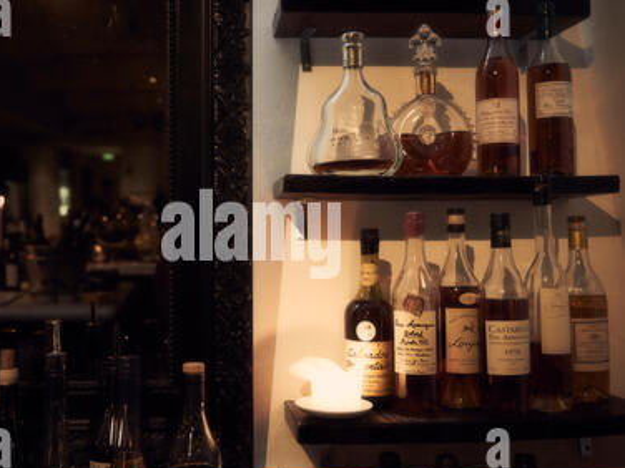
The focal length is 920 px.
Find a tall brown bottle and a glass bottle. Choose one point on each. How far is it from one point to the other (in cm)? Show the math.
Tall brown bottle: pixel (497, 110), depth ≈ 160.4 cm
Glass bottle: pixel (549, 314), depth ≈ 160.1 cm
Difference across the image ≈ 36.8 cm
Depth difference = 160.4 - 160.1 = 0.3 cm
Straight-line distance = √(difference across the image² + depth difference²) = √(36.8² + 0.3²) = 36.8 cm
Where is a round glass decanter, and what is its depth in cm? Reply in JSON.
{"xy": [431, 120], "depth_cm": 167.3}
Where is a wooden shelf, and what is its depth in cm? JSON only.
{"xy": [434, 188], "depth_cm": 156.0}
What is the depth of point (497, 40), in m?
1.730
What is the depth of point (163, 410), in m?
1.734
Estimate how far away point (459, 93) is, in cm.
177.3
